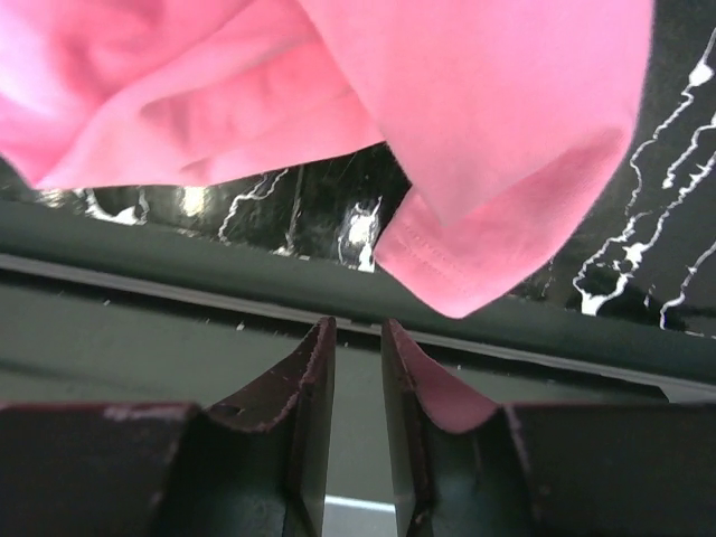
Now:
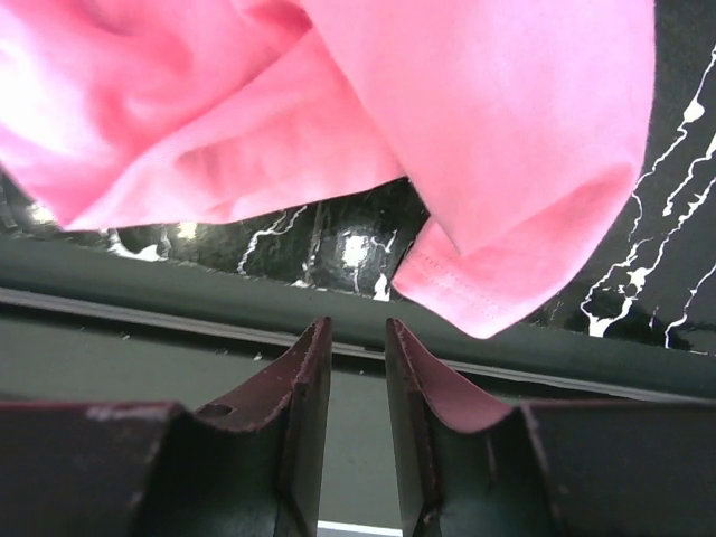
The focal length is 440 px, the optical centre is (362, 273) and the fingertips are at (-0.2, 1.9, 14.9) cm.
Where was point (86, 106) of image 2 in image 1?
[49, 55]
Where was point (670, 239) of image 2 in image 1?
[670, 214]
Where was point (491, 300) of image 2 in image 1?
[469, 276]
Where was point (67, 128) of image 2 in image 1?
[32, 79]
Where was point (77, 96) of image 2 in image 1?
[39, 43]
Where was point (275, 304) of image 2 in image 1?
[258, 273]
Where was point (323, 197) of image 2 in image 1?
[305, 160]
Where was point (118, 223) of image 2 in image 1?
[88, 181]
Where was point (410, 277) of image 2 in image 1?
[391, 248]
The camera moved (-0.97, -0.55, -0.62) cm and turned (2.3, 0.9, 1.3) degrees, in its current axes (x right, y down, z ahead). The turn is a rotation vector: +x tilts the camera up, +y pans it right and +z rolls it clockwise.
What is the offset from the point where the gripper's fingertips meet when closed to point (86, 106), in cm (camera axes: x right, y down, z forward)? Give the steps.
Match in image 1: (49, 55)
Lens distortion: small
Without the rotation = (49, 55) rotated by (-2.3, -0.9, -1.3) degrees = (40, 81)
Shift in x = 40 - 86 = -46 px
Pixels from centre = 40 - 362 = -322 px
Depth = (focal length * move right - pixels from centre * move ahead) / shift = (440 * (-0.97) - (-322) * (-0.62)) / (-46) = (-426.8 - 199.64) / (-46) = -626.44 / (-46) = 13.6 cm
Right of the camera ~ -8.7 cm
Down from the camera ~ -5.2 cm
Offset = (right, down, depth) - fingertips = (-8.7, -5.2, 13.6) - (-0.2, 1.9, 14.9) = (-8.5, -7.1, -1.3) cm
Between the fingers? no
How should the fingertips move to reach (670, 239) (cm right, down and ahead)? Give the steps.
Match in image 1: (670, 214)
Lens distortion: small
Without the rotation = (670, 214) rotated by (-2.3, -0.9, -1.3) degrees = (657, 226)
Shift in x = 657 - 670 = -13 px
Pixels from centre = 657 - 362 = 295 px
Depth = (focal length * move right - pixels from centre * move ahead) / shift = (440 * (-0.97) - 295 * (-0.62)) / (-13) = (-426.8 - (-182.9)) / (-13) = -243.9 / (-13) = 18.8 cm
Right of the camera ~ 13.4 cm
Down from the camera ~ -1.4 cm
Offset = (right, down, depth) - fingertips = (13.4, -1.4, 18.8) - (-0.2, 1.9, 14.9) = (13.6, -3.3, 3.9) cm
Between the fingers? no
